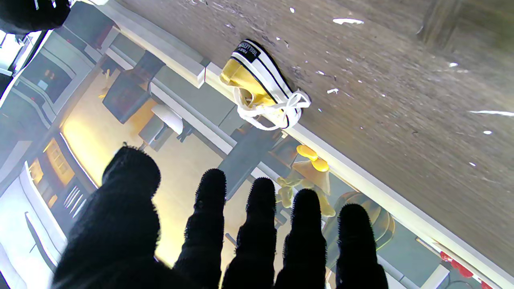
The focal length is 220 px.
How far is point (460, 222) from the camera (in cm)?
37.7
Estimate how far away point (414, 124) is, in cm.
21.1
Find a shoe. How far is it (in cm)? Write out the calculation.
Pixel: (265, 97)
Edges: (238, 111), (280, 72)
Apparent size = √((280 − 238)² + (111 − 72)²) = 57 px
Actual size ≈ 9.2 cm
Depth = focal length × actual size / apparent size = 220 × 9.2 / 57 = 35.5 cm
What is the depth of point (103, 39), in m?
0.811
